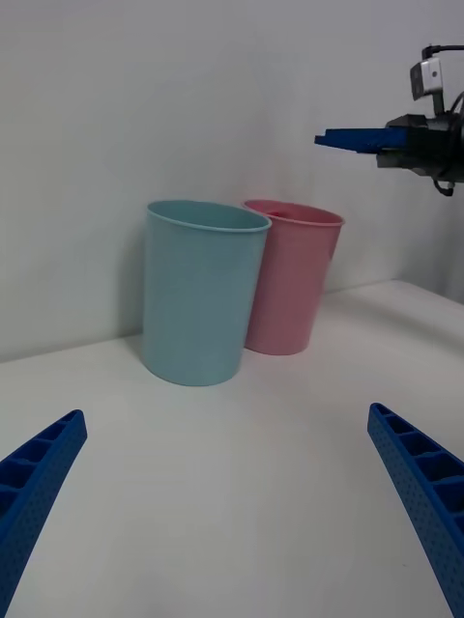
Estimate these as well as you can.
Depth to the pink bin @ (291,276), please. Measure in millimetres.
The range from the camera to the pink bin @ (291,276) is 545 millimetres.

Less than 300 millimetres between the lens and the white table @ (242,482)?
no

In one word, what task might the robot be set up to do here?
Sorting

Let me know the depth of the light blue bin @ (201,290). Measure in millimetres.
The distance between the camera and the light blue bin @ (201,290) comes out to 443 millimetres.

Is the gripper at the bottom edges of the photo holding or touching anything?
No, its fingers are open with nothing between them.

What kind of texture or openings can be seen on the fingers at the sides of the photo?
Ribbed, with hollow gaps

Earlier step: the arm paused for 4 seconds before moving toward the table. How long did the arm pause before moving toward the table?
4 seconds

